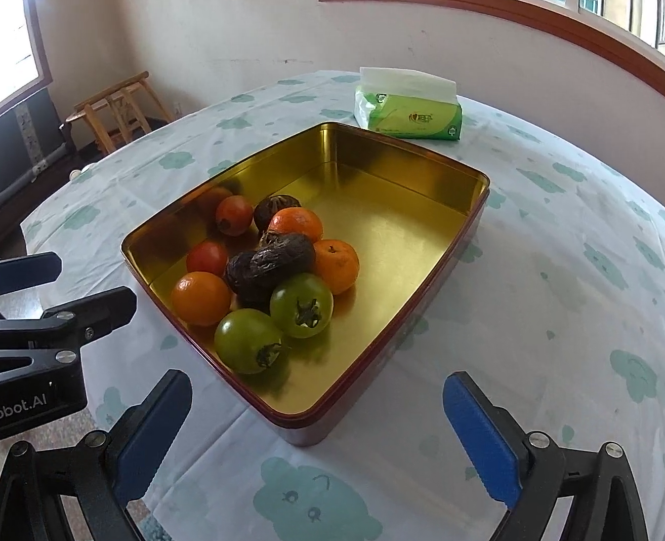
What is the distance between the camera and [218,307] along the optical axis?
179mm

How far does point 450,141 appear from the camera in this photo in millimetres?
383

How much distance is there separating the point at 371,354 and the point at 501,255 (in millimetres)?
174

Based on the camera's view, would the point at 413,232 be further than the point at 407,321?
Yes

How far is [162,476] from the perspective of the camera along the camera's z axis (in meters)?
0.125

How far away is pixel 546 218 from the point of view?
0.273 m

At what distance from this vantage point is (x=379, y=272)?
0.224 metres

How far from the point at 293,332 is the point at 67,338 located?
11.7cm

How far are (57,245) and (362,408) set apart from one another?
37.1cm

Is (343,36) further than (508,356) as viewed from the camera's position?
Yes

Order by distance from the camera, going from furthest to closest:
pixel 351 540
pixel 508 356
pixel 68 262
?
1. pixel 68 262
2. pixel 508 356
3. pixel 351 540

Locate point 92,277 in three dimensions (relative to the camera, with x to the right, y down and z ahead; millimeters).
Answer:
(-219, 4, 225)

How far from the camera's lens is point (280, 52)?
39.61 inches

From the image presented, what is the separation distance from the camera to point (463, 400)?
9.0cm

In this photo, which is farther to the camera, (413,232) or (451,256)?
(413,232)

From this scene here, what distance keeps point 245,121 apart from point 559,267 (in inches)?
18.46

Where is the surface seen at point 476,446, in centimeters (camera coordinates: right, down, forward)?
(4.5, 5.3, 7.7)

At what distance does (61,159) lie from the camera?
4.567 ft

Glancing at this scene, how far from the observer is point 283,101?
0.511 m

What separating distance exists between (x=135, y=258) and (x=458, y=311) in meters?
0.232

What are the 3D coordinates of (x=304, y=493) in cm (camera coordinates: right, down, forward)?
(-1.2, 11.0, 12.6)

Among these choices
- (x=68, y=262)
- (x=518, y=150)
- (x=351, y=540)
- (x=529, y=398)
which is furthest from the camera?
(x=518, y=150)

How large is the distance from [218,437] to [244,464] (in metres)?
0.021
